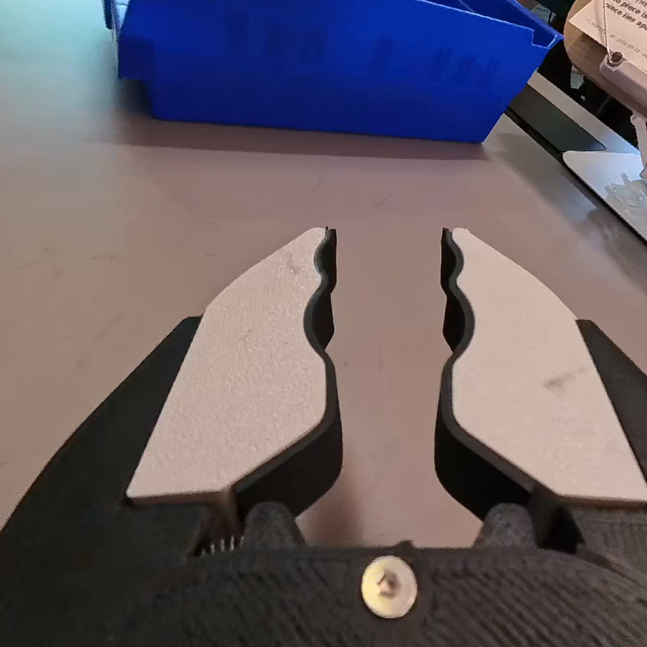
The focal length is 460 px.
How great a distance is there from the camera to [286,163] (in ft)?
0.950

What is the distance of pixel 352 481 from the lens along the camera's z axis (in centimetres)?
17.9

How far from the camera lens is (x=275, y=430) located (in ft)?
0.249

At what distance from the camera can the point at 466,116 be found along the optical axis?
0.344m

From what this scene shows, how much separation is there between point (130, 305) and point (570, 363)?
0.568ft

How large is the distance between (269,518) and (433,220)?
0.258 meters

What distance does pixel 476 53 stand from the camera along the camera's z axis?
0.953ft

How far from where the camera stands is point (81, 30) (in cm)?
32.3

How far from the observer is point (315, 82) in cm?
28.2

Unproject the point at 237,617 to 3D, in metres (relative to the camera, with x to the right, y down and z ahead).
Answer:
(-0.008, 0.029, 0.054)

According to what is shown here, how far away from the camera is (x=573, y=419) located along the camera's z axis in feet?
0.232

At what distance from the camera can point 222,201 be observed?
254mm

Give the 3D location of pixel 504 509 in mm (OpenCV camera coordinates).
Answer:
(24, 24, 62)

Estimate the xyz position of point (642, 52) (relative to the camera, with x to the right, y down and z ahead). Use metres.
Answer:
(0.228, -0.194, 0.278)

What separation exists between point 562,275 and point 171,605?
30.0cm

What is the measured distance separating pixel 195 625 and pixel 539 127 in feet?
1.698
